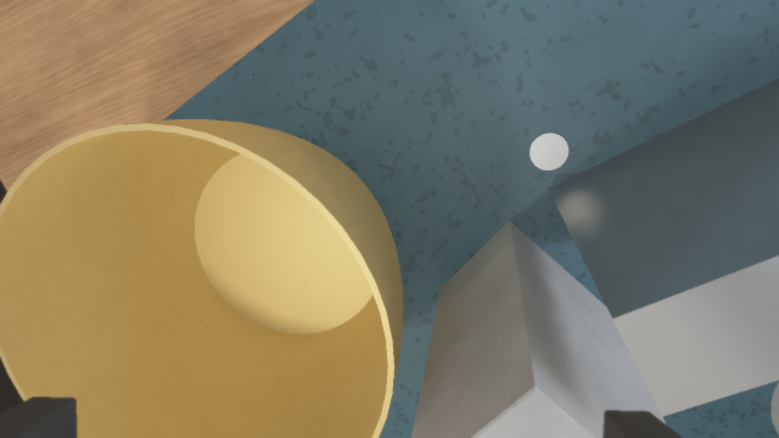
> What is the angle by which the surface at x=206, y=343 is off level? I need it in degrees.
73
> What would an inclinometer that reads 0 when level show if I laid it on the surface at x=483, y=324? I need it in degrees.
90
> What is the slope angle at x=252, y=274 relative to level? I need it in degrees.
0
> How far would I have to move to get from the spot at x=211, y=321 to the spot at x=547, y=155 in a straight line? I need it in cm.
25
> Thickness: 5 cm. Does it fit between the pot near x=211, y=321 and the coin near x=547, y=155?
Yes.
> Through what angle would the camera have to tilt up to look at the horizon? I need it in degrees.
70
